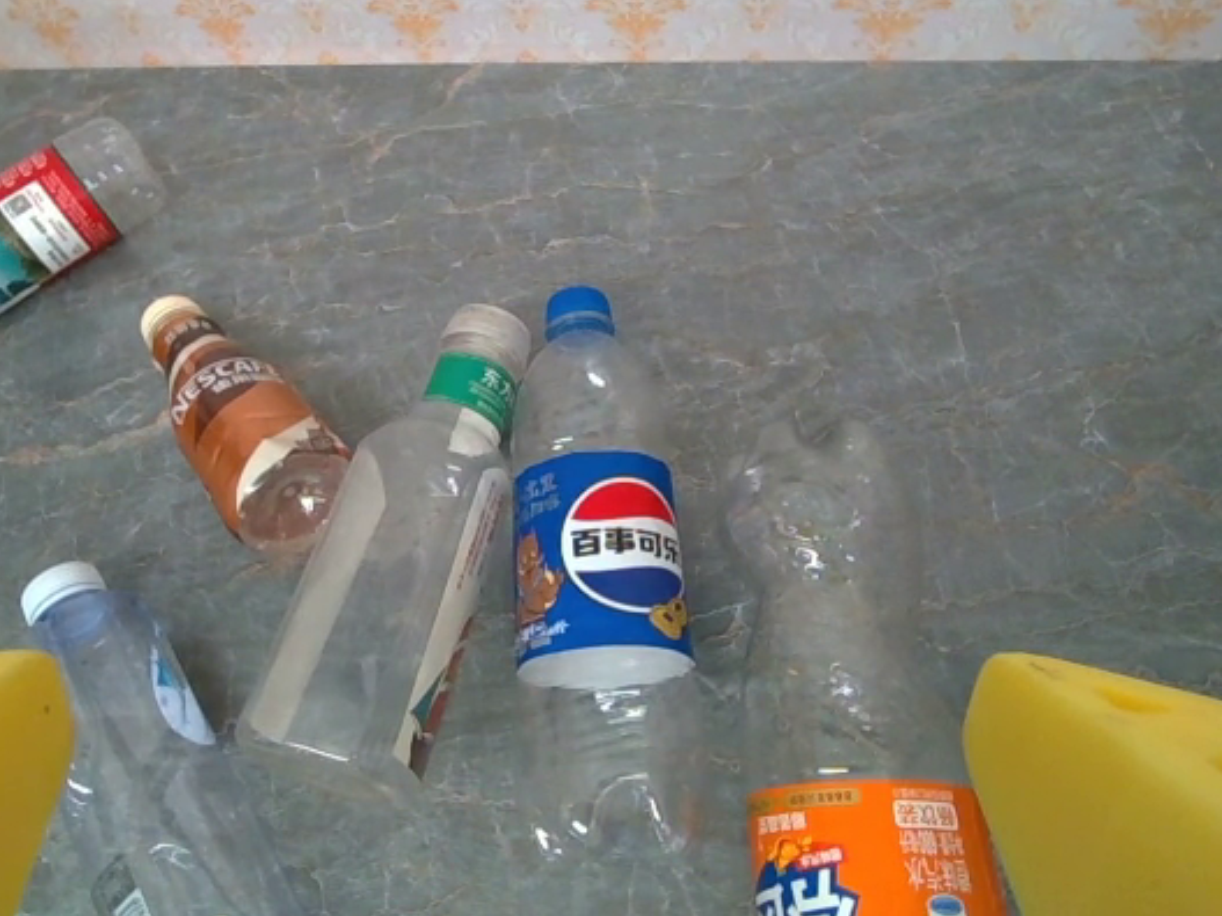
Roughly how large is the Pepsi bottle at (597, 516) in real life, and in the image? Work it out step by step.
Actual size ≈ 22.7 cm
Edges: (584, 288), (618, 853)
Size in pixels = √((618 − 584)² + (853 − 288)²) = 566 px
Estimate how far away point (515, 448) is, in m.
0.371
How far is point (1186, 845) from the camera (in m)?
0.065
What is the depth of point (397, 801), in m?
0.336
